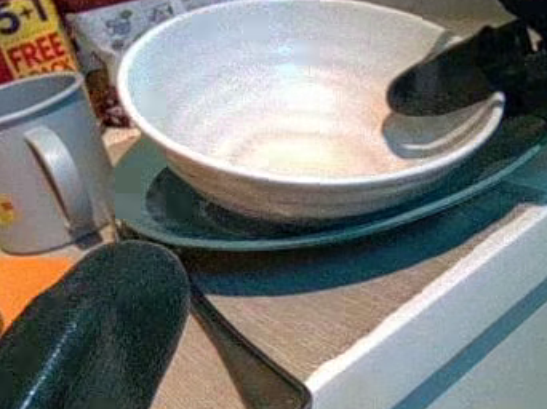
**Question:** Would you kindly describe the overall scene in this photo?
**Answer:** A large white bowl rests on a dark teal plate on a brownish surface, with a light grey mug to the left. Printed packaging stands behind them, including a yellow and red piece with the word "FREE" on it. Dark, rounded gripper fingers reach in from the lower left and the upper right.

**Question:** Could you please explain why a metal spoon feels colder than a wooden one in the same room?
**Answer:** Metal conducts heat away from your hand faster than wood does.

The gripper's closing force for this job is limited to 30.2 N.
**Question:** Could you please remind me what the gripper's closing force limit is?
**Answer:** 30.2 N

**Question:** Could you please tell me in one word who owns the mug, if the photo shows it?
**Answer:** Unknown

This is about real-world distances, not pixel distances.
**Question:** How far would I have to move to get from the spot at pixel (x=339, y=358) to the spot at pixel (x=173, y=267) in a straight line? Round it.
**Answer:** About 14 cm

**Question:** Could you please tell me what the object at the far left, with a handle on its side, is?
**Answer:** A light grey mug

